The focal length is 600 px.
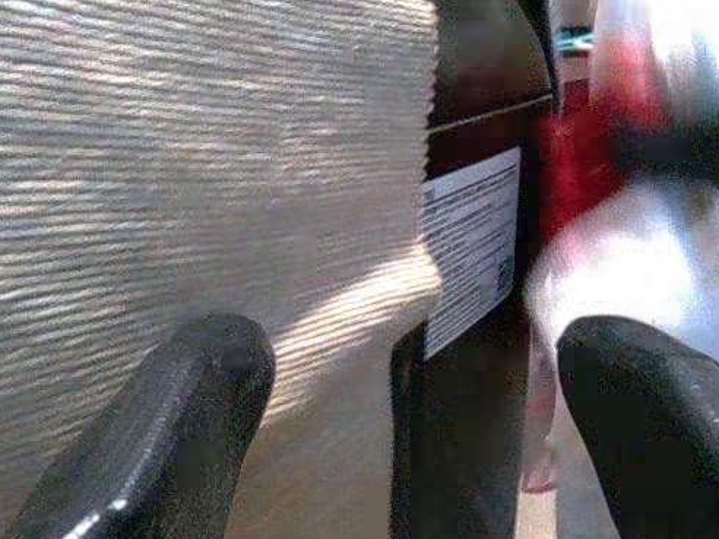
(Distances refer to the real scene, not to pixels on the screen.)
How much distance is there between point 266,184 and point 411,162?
41 mm

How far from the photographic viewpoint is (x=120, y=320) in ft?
0.298

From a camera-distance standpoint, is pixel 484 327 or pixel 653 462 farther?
pixel 484 327

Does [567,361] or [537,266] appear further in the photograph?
[537,266]

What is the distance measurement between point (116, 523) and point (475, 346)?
163 mm

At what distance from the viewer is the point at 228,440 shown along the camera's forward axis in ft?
0.284

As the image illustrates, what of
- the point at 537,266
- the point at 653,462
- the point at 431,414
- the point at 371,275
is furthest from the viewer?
the point at 537,266

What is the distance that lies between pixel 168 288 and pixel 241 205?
0.063ft

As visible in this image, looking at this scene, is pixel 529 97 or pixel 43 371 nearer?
pixel 43 371

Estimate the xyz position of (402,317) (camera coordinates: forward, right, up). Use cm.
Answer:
(15.1, 1.1, -1.2)

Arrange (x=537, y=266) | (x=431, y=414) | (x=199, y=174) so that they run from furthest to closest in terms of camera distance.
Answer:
(x=537, y=266), (x=431, y=414), (x=199, y=174)

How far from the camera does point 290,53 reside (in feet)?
0.345

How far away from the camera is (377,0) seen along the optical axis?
11.8 cm

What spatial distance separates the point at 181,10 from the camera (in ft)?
0.295

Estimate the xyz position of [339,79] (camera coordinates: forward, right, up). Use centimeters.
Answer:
(11.4, -0.4, 3.6)

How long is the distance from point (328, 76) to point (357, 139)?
14 millimetres

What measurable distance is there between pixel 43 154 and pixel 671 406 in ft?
0.280

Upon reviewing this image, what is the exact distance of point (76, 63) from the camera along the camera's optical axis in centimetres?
8.1

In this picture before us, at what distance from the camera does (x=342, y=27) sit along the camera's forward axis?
11.2 cm

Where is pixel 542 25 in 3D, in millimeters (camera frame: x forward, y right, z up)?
(202, 62, 83)

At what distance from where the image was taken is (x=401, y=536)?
18.9 cm

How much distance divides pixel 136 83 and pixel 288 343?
0.186 ft

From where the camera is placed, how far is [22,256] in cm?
8.0
